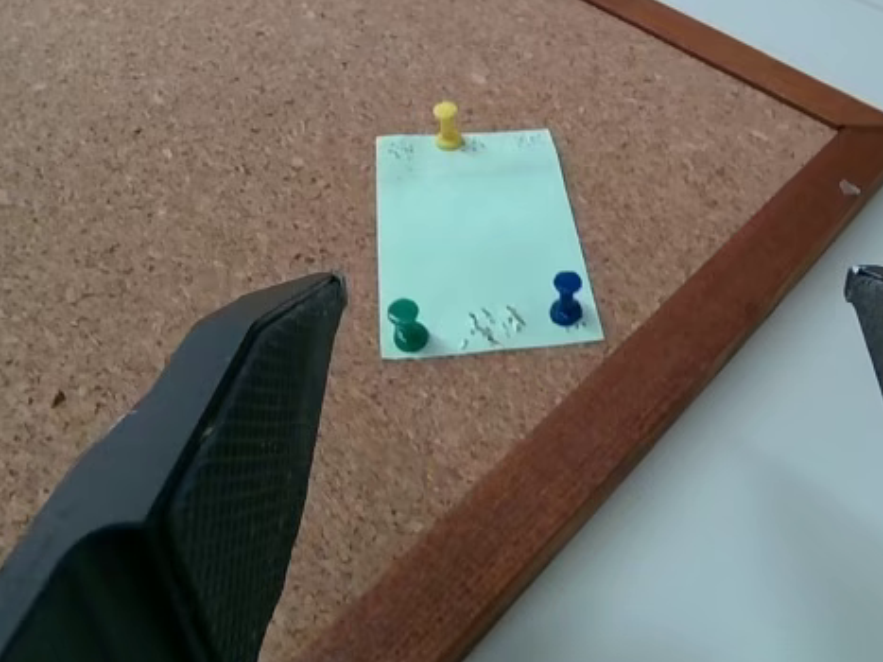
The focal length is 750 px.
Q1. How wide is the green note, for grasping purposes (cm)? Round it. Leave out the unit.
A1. 5

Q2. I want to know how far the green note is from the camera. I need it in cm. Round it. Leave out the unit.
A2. 19

